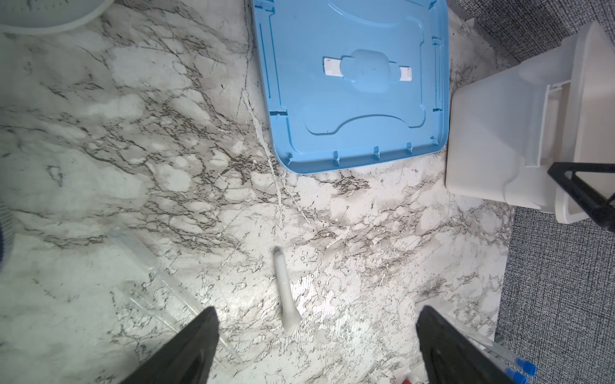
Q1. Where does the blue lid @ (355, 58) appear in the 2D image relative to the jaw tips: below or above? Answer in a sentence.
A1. In the 2D image, the blue lid @ (355, 58) is above the jaw tips.

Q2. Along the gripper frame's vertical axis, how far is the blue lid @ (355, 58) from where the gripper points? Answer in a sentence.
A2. The up/down move of the end effector in its own frame that lines it up with the blue lid @ (355, 58) is 11.6 cm up.

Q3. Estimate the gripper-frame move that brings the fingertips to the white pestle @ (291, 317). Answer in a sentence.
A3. Move the gripper 2.9 cm to the left, 16.2 cm down and 11.8 cm forward.

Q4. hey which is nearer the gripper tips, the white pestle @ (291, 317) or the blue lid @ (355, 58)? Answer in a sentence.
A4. The white pestle is the closer one.

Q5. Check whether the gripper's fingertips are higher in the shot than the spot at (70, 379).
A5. Yes.

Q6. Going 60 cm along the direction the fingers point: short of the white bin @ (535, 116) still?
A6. no

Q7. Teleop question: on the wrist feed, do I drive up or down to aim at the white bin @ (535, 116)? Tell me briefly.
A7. Needs to go up.

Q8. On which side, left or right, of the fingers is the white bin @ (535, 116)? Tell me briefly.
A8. Right, I think.

